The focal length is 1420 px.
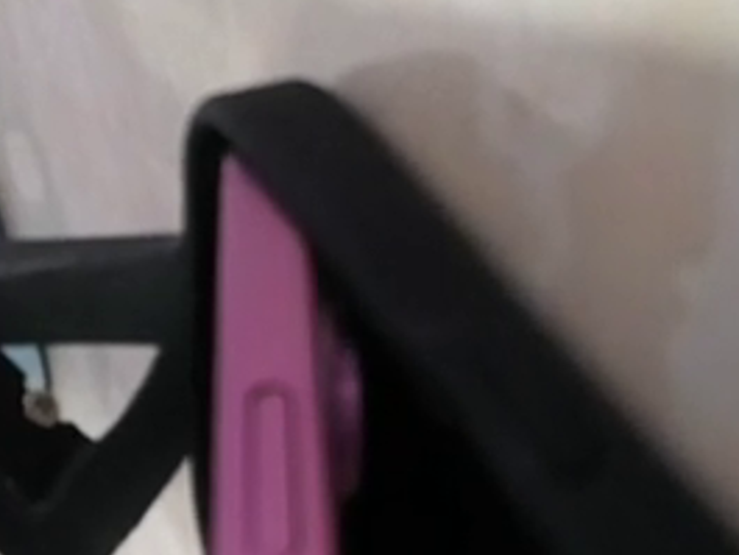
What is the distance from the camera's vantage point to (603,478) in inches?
3.69

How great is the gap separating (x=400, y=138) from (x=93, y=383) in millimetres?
145

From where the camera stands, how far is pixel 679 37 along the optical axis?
91 mm

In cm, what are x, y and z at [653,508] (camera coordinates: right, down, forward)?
(1.9, 1.5, 9.2)

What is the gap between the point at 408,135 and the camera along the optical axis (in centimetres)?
12.7

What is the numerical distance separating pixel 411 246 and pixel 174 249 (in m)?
0.054

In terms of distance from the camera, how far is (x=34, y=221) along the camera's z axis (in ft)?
0.899

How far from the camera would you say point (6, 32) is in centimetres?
25.8

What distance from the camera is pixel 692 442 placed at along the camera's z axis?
9.9cm

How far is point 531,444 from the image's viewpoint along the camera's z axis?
0.315 ft

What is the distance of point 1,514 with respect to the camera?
0.664 feet

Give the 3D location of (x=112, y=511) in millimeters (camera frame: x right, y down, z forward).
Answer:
(-36, 33, 197)

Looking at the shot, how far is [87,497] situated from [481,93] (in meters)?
0.107

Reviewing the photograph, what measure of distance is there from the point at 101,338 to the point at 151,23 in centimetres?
4.2

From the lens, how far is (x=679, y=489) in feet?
0.305

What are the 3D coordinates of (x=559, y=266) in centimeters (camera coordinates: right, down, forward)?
(1.5, -0.1, 10.9)
